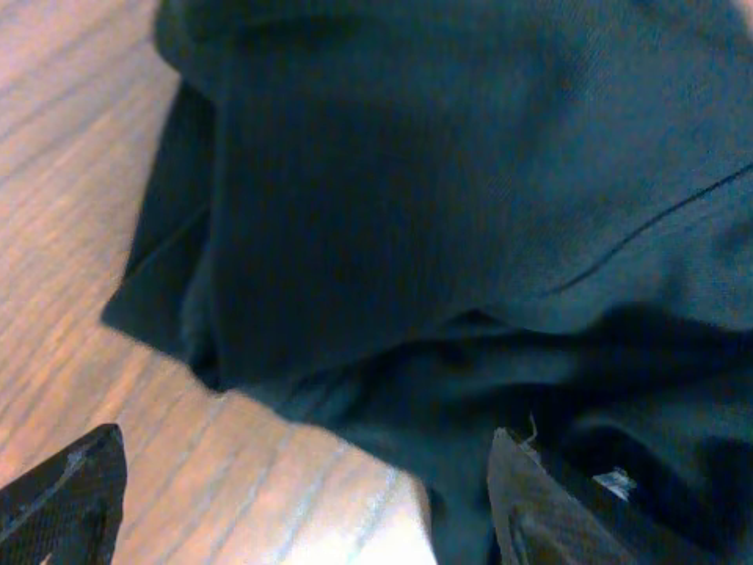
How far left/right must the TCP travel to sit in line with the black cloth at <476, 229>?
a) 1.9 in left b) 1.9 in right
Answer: b
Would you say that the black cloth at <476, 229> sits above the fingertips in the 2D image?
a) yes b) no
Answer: a
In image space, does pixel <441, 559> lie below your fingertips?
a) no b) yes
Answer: b
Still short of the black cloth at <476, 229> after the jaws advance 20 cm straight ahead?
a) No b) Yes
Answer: a
